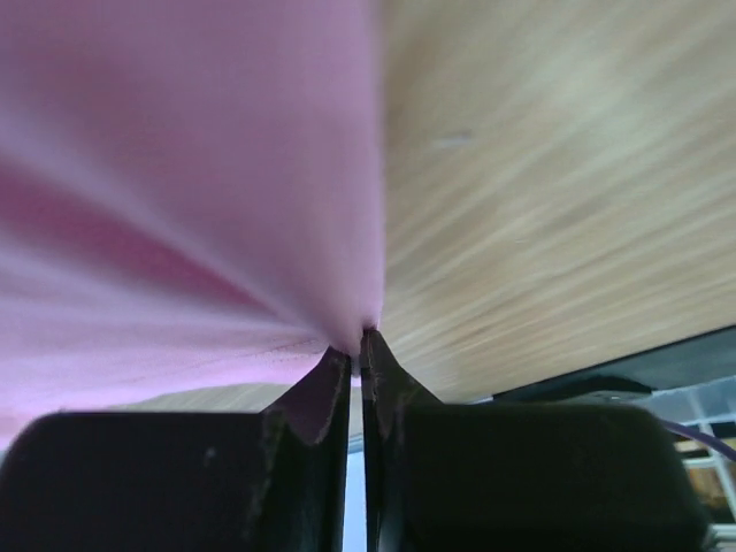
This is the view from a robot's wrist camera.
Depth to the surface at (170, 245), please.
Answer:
8.7 centimetres
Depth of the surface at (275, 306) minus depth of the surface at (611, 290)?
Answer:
-2.9 centimetres
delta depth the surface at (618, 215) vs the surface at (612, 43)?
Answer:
4.2 centimetres
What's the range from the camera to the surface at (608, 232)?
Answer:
11.0 centimetres
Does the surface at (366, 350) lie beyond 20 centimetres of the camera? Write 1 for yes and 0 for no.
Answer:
0
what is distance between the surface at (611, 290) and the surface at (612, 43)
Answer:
10.3 centimetres
